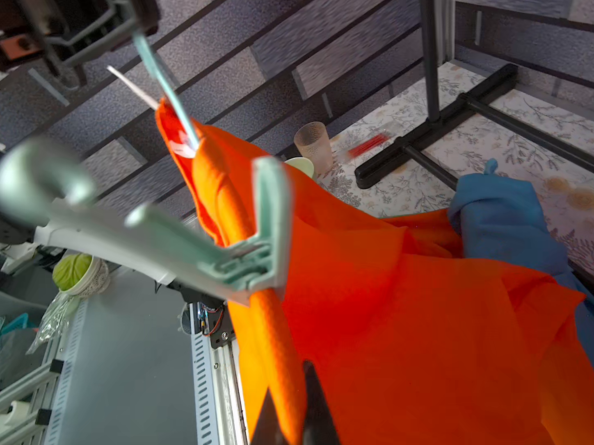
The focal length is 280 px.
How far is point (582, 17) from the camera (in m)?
0.455
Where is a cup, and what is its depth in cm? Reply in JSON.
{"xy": [311, 139], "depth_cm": 67.6}
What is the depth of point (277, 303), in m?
0.083
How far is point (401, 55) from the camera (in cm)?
74.2
